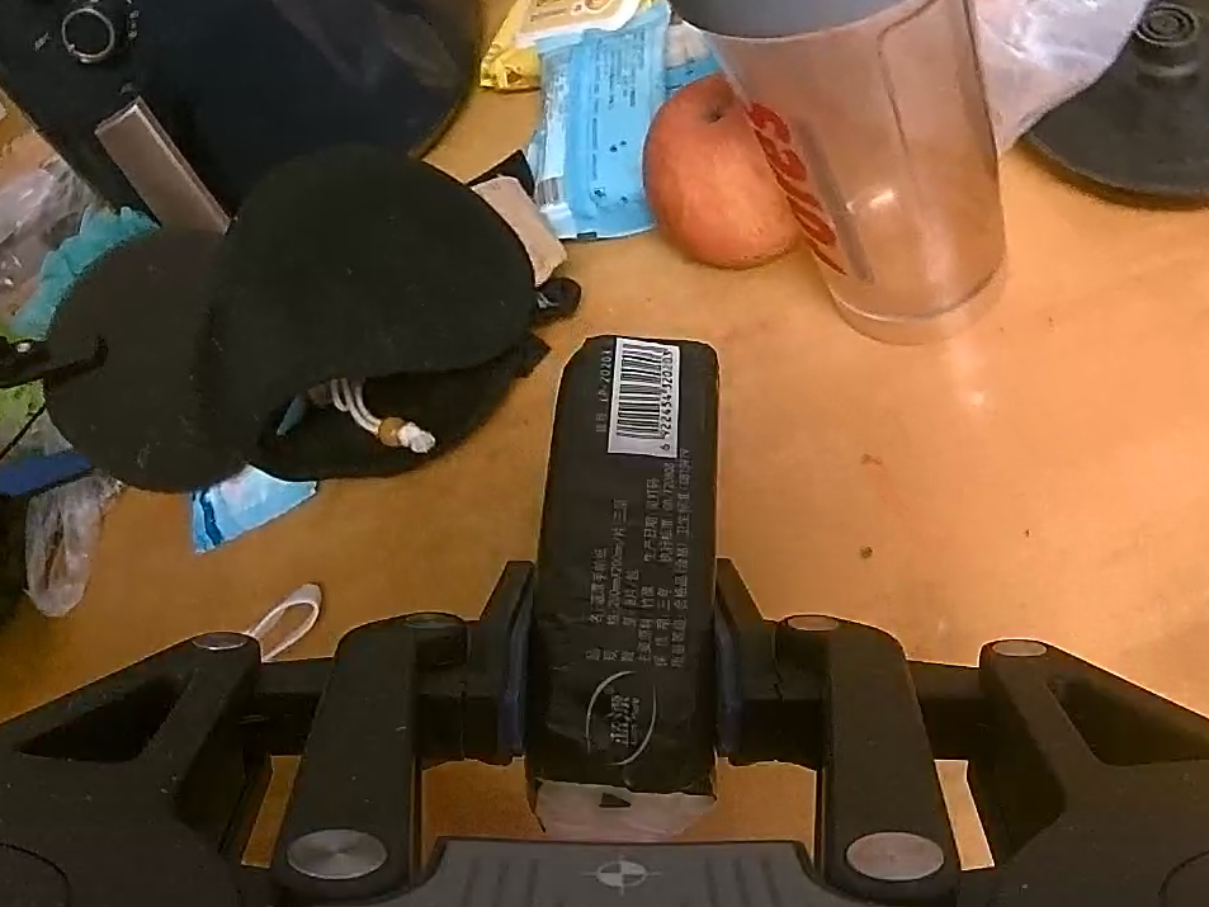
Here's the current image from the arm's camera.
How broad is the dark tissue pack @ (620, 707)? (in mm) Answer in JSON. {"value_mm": 23}
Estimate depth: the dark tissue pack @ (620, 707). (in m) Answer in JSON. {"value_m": 0.112}
